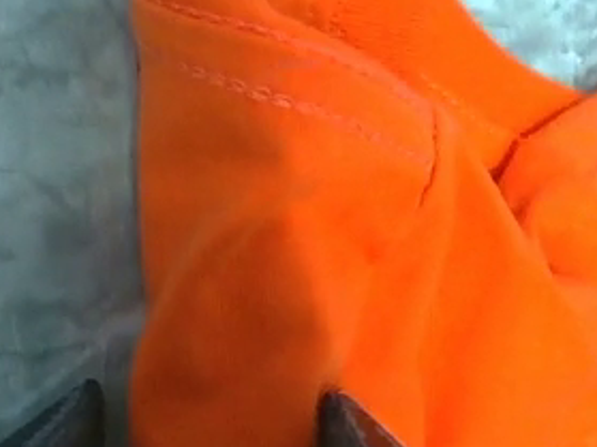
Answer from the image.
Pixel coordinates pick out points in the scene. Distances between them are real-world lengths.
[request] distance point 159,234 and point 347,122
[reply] 4cm
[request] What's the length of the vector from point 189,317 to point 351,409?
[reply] 3cm
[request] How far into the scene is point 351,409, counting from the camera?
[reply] 13cm
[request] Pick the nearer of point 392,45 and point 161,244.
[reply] Point 161,244
